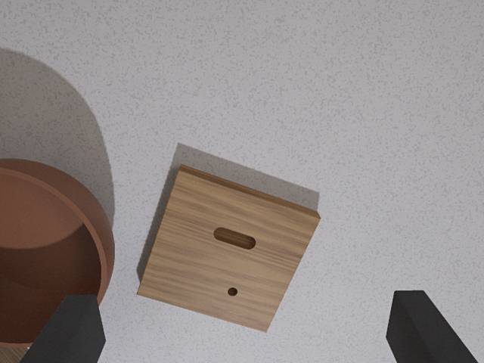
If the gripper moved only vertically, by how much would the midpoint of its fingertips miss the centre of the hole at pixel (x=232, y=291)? About 6 centimetres
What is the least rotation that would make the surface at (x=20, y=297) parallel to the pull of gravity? About 27 degrees
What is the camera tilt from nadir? About 19 degrees
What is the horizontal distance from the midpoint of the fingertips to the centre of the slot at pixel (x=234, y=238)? About 3 centimetres
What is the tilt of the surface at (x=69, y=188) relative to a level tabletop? About 86 degrees
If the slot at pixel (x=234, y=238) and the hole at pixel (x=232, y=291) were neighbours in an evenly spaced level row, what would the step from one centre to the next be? About 4 centimetres
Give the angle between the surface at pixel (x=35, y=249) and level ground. About 0 degrees
